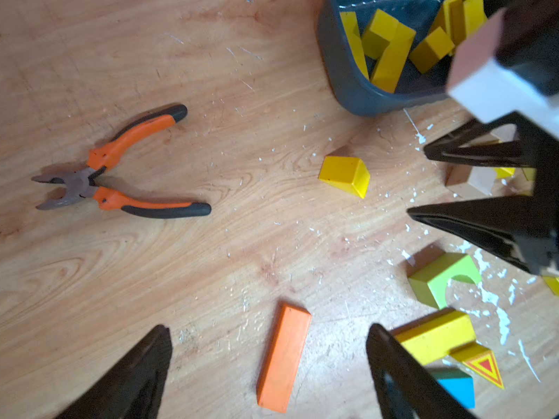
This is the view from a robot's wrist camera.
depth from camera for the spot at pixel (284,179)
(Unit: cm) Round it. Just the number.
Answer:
27
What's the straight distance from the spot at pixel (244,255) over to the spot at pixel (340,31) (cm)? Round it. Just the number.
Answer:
22
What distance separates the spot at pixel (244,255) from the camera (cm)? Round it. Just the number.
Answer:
25
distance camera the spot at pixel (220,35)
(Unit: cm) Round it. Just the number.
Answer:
27
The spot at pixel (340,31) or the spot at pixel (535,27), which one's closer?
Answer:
spot at pixel (535,27)
